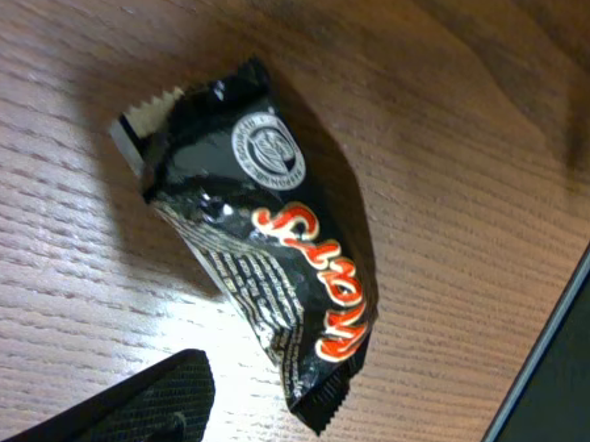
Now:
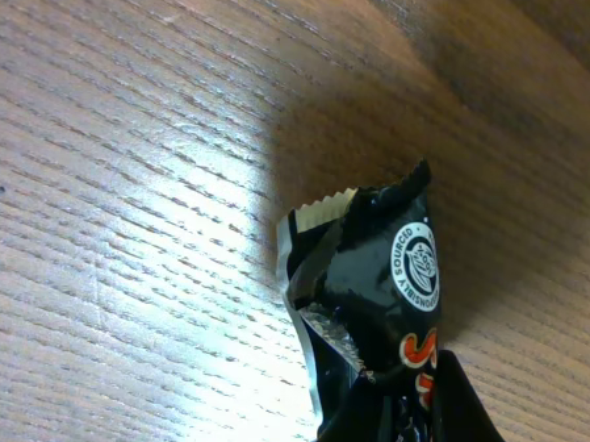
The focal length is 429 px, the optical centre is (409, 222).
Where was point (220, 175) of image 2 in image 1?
[3, 99]
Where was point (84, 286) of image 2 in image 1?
out of view
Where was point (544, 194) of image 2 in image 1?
[358, 96]
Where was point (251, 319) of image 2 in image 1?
[82, 251]
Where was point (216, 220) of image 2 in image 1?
[12, 148]
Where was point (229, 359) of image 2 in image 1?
[68, 297]
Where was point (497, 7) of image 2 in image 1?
out of view
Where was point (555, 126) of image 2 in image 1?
[354, 28]
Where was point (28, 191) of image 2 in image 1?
out of view
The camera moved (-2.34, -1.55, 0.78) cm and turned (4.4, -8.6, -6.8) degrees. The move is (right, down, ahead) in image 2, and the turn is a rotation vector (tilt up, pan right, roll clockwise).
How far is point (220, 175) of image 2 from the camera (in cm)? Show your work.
In image 1: (3, 99)
Lens distortion: small
With the camera's turn undone = (3, 99) rotated by (-4.4, 8.6, 6.8) degrees = (130, 108)
Disparity in x = 130 - 220 = -90 px
Pixels from centre = 130 - 409 = -279 px
Depth = (focal length × move right - pixels from centre × move ahead) / disparity = (429 × (-2.34) - (-279) × 0.78) / (-90) = (-1003.86 - (-217.62)) / (-90) = -786.24 / (-90) = 8.7 cm
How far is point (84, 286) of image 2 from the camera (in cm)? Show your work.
In image 1: out of view, so can't triangulate
Depth ≈ 8.9 cm
